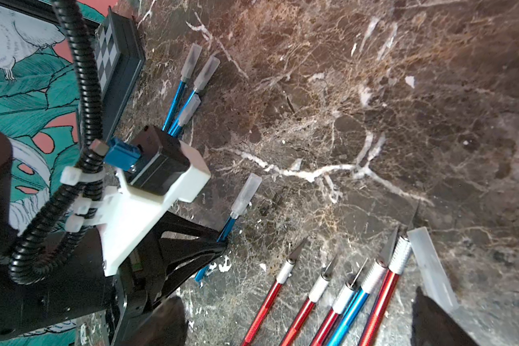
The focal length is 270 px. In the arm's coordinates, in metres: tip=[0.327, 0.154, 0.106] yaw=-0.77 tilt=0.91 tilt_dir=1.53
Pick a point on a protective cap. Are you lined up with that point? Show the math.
Protective cap: at (249, 189)
Where the gripper would land, going straight down: (392, 266)
Offset right in the picture ≈ -0.124 m
Offset up in the picture ≈ 0.045 m
Picture right, in the arm's axes = (cos(yaw), sin(yaw)) = (cos(-0.77), sin(-0.77)) = (0.718, -0.696)
Picture up, in the arm's axes = (-sin(yaw), cos(yaw)) = (0.696, 0.718)
Move = offset right × picture right + offset up × picture up = -0.124 × (0.718, -0.696) + 0.045 × (0.696, 0.718) = (-0.058, 0.119) m
Goal = tip + move = (0.327, 0.154) + (-0.058, 0.119) = (0.269, 0.273) m
Length of the move = √((-0.058)² + 0.119²) = 0.132 m
Lined up (within 0.02 m)? 0.132 ≥ 0.02, so no
